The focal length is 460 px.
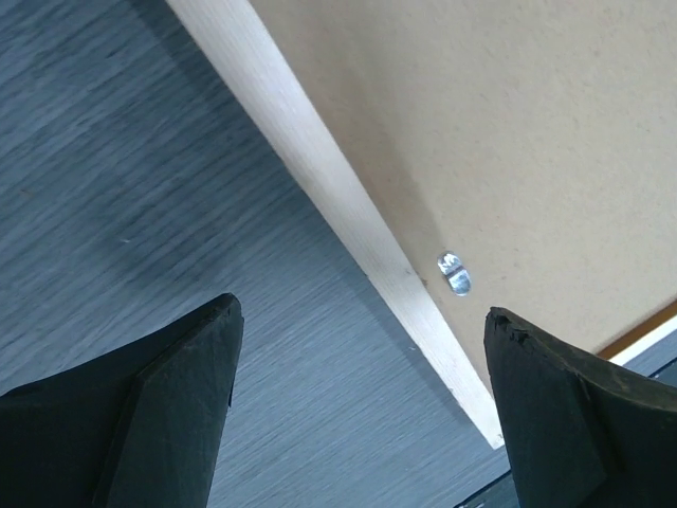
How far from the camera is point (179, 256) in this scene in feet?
0.493

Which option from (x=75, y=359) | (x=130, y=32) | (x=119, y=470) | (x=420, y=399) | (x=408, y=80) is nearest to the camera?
(x=119, y=470)

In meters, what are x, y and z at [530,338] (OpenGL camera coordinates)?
(0.045, -0.020, -0.105)

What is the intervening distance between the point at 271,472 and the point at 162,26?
0.201m

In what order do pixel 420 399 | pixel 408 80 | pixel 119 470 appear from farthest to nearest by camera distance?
pixel 420 399, pixel 408 80, pixel 119 470

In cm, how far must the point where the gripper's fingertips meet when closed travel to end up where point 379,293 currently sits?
3.7

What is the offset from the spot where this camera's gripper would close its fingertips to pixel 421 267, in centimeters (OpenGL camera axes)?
(2.5, 1.3, -2.9)

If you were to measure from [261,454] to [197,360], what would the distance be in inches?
5.09

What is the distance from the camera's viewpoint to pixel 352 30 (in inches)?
4.82

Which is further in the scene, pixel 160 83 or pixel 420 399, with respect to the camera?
pixel 420 399

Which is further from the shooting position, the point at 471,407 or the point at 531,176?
the point at 471,407

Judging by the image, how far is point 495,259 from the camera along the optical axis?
0.188 metres

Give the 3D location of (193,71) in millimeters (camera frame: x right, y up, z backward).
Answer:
(-38, 48, -122)

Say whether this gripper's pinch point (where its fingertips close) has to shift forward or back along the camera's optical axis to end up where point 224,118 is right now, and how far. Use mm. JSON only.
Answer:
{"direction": "back", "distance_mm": 18}

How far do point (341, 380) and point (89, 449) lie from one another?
14.5 cm

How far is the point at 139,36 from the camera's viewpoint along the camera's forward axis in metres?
0.115

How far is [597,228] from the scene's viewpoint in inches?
7.67

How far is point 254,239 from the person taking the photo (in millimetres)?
155

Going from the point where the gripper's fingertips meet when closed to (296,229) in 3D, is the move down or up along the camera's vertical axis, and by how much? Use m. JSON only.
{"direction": "up", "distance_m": 0.027}

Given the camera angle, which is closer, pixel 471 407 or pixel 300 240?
pixel 300 240

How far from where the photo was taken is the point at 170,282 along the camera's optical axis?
154 millimetres

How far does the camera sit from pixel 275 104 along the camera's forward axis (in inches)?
4.91

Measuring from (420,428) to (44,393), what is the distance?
21.2cm

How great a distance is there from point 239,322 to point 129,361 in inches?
2.17

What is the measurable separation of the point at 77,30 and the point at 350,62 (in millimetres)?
66

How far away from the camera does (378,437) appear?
9.54 inches

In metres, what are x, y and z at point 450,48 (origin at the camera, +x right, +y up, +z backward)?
(0.033, 0.061, -0.132)
